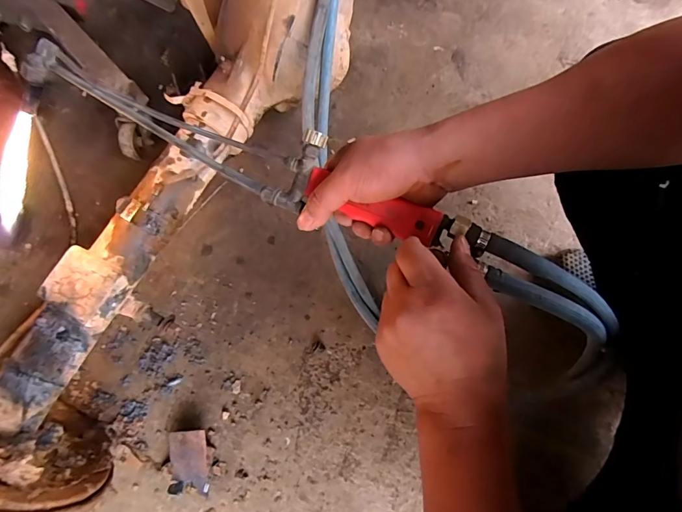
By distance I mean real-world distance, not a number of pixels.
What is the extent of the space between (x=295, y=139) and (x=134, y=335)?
1.517ft

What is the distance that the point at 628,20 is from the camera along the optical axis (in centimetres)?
79.2

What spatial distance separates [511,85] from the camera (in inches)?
30.57

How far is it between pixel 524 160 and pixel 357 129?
501mm

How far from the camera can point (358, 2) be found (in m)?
0.853

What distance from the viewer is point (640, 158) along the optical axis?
31.0 centimetres

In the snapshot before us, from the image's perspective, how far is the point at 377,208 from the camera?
355 mm

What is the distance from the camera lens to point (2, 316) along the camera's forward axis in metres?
0.711

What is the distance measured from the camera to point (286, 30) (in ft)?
1.814

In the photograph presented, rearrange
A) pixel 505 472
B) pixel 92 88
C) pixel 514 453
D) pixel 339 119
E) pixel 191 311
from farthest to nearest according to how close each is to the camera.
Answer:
pixel 339 119 → pixel 191 311 → pixel 514 453 → pixel 92 88 → pixel 505 472

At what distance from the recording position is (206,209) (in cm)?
75.2

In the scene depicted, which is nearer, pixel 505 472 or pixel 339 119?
pixel 505 472

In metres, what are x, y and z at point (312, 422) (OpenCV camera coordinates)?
(-0.047, 0.269, 0.650)

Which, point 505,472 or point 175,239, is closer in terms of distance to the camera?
point 505,472

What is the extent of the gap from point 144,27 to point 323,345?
0.765m

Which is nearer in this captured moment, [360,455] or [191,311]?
[360,455]

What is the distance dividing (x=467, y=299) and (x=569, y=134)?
0.154 meters

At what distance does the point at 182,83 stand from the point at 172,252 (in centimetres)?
35.0

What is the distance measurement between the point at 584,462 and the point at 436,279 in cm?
52.6

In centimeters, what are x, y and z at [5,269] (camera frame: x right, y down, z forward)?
(-61.3, 2.4, 73.7)

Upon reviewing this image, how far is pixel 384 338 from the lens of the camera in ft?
0.980

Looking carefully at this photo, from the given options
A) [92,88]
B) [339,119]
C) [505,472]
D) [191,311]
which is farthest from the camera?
[339,119]

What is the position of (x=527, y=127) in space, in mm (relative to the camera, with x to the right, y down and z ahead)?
(143, -99, 308)
